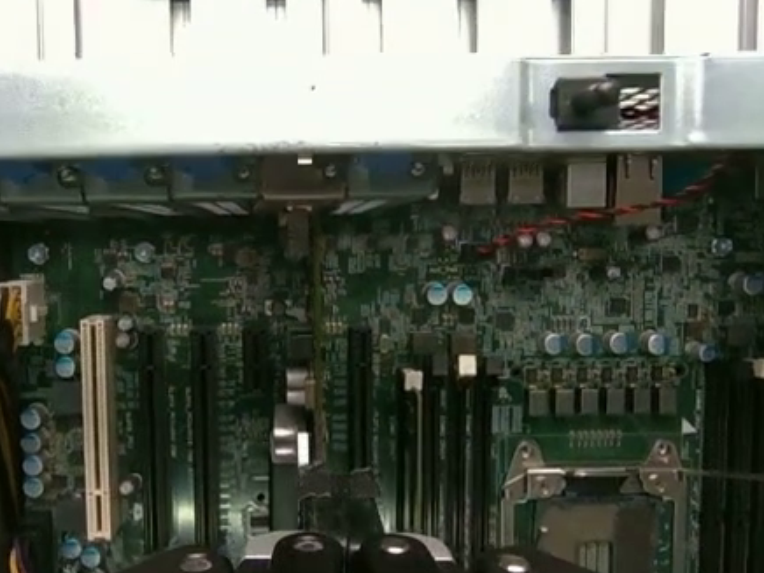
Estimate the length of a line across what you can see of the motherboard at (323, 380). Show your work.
Real size: about 27.6 cm
Edge pixels: (21, 380), (707, 380)
Apparent size = 707 - 21 = 686 px
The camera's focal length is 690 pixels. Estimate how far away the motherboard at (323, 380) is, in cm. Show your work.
Depth = focal length * real size / apparent size = 690 * 27.6 / 686 = 27.8 cm
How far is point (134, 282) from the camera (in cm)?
27.3
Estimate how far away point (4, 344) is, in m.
0.224
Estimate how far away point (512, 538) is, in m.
0.279
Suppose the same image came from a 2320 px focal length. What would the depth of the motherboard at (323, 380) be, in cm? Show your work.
Depth = focal length * real size / apparent size = 2320 * 27.6 / 686 = 93.3 cm
